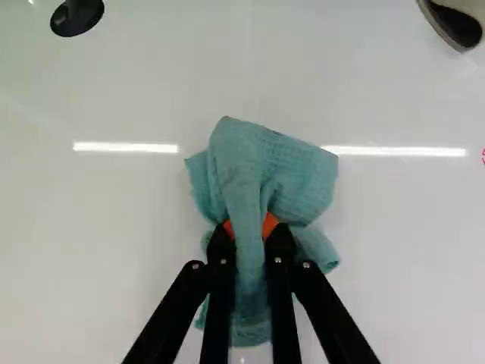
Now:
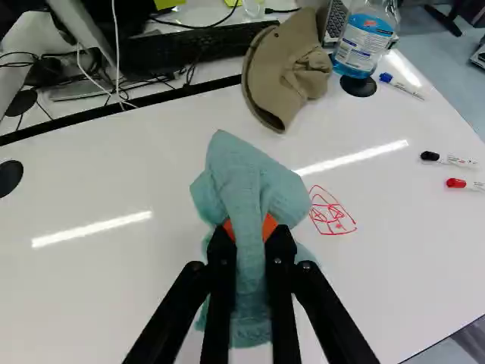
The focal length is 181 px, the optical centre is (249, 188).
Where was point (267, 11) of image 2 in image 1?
out of view
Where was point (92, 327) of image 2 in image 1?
[183, 222]
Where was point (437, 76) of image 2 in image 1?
out of view
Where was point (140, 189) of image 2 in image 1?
[260, 69]
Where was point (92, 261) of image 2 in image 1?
[190, 142]
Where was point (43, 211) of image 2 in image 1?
[128, 65]
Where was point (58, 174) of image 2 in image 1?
[151, 23]
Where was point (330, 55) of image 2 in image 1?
out of view
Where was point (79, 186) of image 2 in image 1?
[177, 44]
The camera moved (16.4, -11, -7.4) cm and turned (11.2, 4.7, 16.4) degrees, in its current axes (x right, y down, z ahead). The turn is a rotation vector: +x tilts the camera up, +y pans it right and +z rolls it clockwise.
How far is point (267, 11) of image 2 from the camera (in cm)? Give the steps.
Same point in image 1: out of view, so can't triangulate
Depth by eye ≈ 54.3 cm
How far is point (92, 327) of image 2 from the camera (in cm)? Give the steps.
Same point in image 1: (183, 222)
Lens distortion: too large to triangulate
Depth by eye ≈ 26.2 cm
